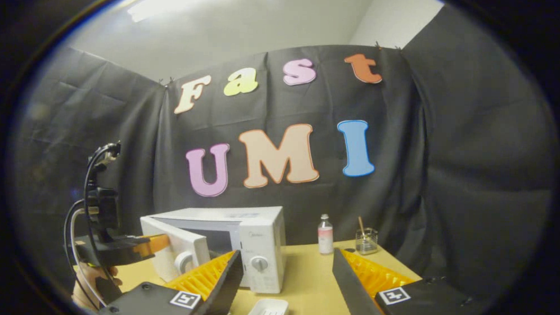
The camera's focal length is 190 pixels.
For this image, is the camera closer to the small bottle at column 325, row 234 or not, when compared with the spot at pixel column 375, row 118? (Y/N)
Y.

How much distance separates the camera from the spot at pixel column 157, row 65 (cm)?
100.9 centimeters.

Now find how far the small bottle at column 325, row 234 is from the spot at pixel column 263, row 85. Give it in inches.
36.6 inches.

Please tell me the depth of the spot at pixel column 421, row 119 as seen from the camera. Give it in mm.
728 millimeters.

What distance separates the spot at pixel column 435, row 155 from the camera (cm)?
65.1 centimeters.

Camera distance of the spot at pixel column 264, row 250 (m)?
0.372 meters.

